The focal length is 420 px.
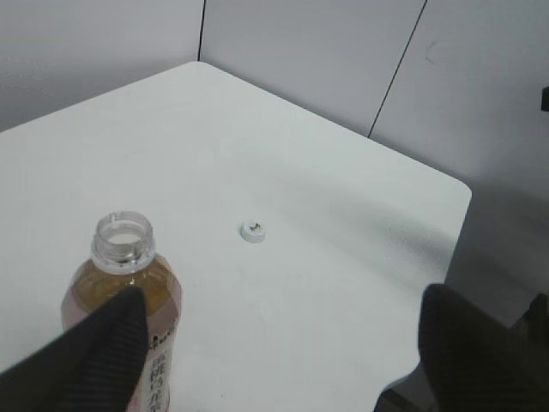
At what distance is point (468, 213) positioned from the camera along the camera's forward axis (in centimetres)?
75.6

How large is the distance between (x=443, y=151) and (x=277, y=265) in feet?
1.314

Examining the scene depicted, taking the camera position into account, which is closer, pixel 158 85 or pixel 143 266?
pixel 143 266

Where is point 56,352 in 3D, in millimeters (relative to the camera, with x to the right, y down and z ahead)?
(-43, 32, 85)

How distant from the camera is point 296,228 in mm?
540

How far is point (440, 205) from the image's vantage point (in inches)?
25.55

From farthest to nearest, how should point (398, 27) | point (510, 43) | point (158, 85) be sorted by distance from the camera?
point (158, 85), point (398, 27), point (510, 43)

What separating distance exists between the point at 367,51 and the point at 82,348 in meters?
0.693

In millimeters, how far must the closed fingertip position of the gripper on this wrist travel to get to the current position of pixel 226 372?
290

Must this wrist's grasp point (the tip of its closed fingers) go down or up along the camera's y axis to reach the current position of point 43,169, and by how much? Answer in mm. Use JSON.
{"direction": "up", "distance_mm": 62}

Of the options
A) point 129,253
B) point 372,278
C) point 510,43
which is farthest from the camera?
point 510,43

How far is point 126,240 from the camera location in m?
0.209

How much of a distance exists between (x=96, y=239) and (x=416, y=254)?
0.447 meters

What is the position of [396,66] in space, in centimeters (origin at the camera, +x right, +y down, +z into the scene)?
(19.8, -20.2, 68.8)

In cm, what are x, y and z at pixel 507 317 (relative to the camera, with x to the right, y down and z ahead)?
(45.2, 24.4, 82.7)

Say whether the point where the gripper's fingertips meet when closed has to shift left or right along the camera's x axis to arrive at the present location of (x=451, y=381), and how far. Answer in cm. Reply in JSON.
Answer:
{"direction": "right", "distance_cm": 3.9}

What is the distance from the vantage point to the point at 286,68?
0.786 metres

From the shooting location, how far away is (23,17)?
0.574 metres

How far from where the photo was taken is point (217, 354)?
389 mm

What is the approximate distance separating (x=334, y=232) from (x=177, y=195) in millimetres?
209

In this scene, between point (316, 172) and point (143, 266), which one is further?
point (316, 172)

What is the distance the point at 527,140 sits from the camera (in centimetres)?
64.9

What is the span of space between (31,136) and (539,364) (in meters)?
0.625

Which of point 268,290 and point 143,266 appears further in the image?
point 268,290

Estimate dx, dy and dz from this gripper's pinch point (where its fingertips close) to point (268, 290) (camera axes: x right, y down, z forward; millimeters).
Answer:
(-10, 71, 335)

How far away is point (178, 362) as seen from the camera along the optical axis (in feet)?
1.232

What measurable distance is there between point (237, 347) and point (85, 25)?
1.760 feet
